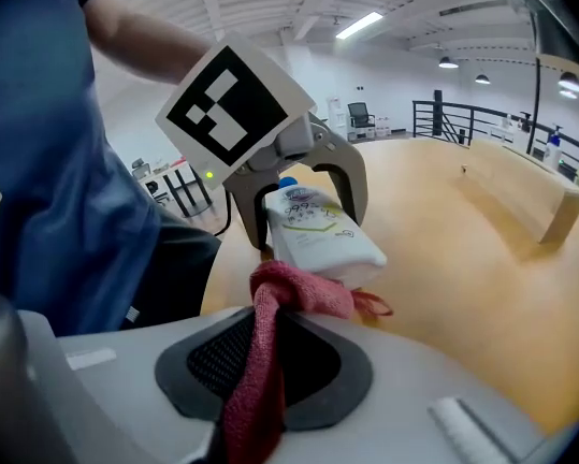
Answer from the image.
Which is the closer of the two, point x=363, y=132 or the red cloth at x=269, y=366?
Going with the red cloth at x=269, y=366.
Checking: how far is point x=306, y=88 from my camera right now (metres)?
It's 2.993 m away.
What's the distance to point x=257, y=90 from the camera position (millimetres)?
It's 68 mm away.
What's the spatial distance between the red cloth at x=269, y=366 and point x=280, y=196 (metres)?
They're about 0.161 m apart.
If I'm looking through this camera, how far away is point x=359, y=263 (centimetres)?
About 11.3 cm from the camera.
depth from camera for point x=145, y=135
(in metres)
Roughly 2.506 m.
